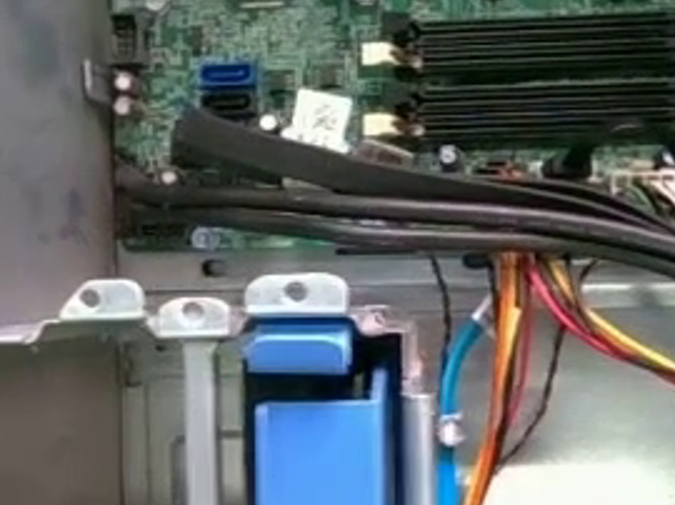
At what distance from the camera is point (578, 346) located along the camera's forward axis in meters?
0.320

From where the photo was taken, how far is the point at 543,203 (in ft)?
0.801

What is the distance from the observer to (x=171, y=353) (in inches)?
12.99

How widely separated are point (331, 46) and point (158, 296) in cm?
9.7

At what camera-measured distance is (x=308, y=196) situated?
9.56 inches

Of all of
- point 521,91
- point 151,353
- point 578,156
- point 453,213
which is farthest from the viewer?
point 151,353

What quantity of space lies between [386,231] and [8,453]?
105 millimetres

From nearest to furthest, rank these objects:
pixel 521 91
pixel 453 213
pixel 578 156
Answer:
pixel 453 213, pixel 578 156, pixel 521 91

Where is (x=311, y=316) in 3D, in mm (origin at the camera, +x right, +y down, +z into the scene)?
(-4, 11, 169)

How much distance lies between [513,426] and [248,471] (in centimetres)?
16.8

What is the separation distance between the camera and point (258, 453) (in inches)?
6.56

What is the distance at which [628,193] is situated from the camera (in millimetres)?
277

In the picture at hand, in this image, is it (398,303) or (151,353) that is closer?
(398,303)

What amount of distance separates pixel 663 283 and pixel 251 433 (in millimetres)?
190

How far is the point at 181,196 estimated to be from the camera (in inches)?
10.34

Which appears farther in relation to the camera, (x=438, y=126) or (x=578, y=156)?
(x=438, y=126)

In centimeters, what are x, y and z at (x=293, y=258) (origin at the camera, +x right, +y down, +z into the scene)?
(-1.4, 0.2, 32.0)

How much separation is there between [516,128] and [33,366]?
15.3cm

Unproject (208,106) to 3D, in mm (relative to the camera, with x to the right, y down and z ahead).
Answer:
(-40, -45, 309)

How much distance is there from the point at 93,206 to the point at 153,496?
99mm

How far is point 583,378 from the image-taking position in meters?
0.319

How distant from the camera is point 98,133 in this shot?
31.1 cm
